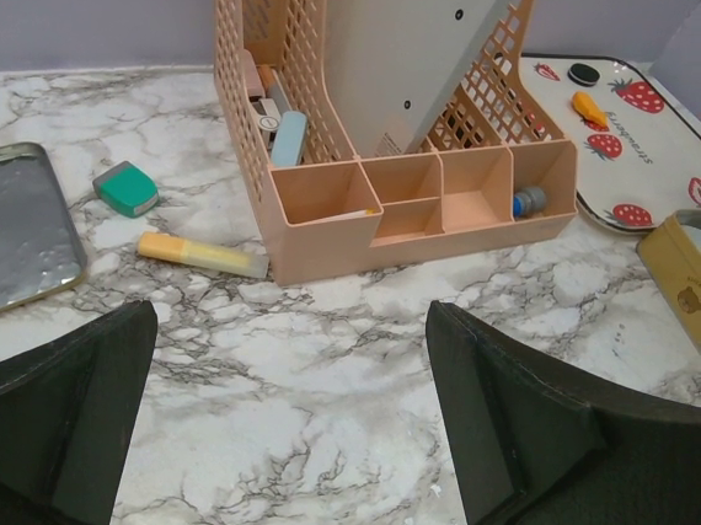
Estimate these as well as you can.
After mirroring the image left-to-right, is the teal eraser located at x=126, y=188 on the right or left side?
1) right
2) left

1

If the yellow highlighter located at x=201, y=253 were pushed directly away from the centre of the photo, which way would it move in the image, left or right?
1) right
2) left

2

